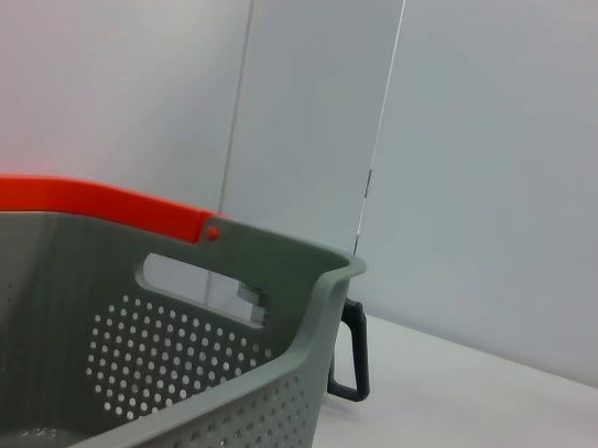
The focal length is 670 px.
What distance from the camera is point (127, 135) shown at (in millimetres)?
523

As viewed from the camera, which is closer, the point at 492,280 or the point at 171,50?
the point at 171,50

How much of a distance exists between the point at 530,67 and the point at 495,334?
13.93 inches

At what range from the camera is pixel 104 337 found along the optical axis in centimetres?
48.0

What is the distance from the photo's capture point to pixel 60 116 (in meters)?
0.47

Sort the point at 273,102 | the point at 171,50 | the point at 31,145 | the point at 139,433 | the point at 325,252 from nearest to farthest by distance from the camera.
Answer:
the point at 139,433, the point at 325,252, the point at 31,145, the point at 171,50, the point at 273,102

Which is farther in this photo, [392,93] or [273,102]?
[392,93]

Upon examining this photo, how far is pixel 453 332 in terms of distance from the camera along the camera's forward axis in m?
0.94

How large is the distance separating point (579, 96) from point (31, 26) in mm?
662

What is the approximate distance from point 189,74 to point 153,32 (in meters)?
0.05

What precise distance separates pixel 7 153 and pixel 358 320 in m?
0.32

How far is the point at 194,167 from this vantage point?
0.60 m

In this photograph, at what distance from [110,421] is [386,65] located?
2.092 ft

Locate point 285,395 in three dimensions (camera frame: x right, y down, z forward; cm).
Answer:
(-0.6, 8.1, 31.4)

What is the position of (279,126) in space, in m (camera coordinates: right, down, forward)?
(-0.021, -0.104, 0.712)

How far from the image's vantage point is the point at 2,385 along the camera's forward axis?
470 mm

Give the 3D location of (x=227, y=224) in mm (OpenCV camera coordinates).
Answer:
(-47, 0, 436)

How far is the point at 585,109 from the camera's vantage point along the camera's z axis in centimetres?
84.2

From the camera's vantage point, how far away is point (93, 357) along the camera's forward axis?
1.586 feet

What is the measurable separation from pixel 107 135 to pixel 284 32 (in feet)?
0.82

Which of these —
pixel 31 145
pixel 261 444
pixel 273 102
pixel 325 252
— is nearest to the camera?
pixel 261 444

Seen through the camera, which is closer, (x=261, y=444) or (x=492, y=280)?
(x=261, y=444)

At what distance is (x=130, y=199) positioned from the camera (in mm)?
469
